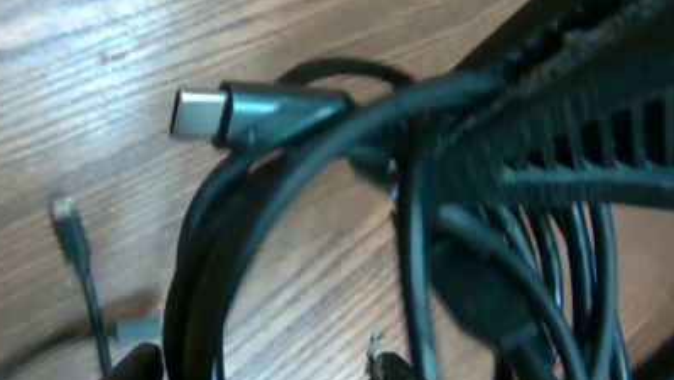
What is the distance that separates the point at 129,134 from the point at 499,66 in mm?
202

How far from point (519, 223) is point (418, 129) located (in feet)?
0.14

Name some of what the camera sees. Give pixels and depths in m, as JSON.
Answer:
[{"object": "grey plug", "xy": [240, 112], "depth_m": 0.099}]

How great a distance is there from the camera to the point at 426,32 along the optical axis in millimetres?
330

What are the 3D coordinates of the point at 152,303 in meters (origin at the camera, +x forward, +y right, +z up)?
(0.264, -0.091, -0.056)

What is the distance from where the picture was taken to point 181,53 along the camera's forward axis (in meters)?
0.27

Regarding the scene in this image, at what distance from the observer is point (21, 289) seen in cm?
23.6

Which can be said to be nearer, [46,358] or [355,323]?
[46,358]

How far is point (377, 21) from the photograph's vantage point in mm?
315

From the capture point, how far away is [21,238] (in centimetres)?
23.5

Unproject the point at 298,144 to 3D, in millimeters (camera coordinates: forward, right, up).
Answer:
(103, -8, 9)

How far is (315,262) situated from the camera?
30.3 centimetres

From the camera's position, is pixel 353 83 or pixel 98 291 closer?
pixel 98 291

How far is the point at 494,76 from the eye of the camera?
10.1 cm

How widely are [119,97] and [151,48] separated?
0.03 meters

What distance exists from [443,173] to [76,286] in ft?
0.68

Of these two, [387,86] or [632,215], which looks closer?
[387,86]

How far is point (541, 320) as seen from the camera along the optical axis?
0.432ft
